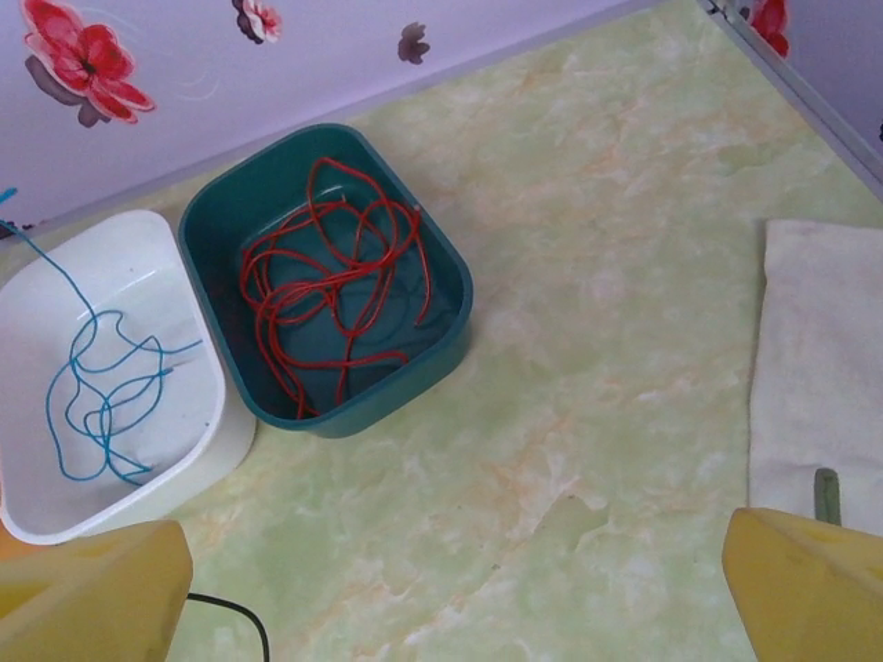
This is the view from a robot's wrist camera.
In the left-right direction, the teal bin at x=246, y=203 is displaced from the claw by 17.0 cm left.
In the left-right direction, the white cloth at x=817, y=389 is displaced from the claw by 22.1 cm right.
Seen from the camera, the white cloth lies at a depth of 31.8 cm.
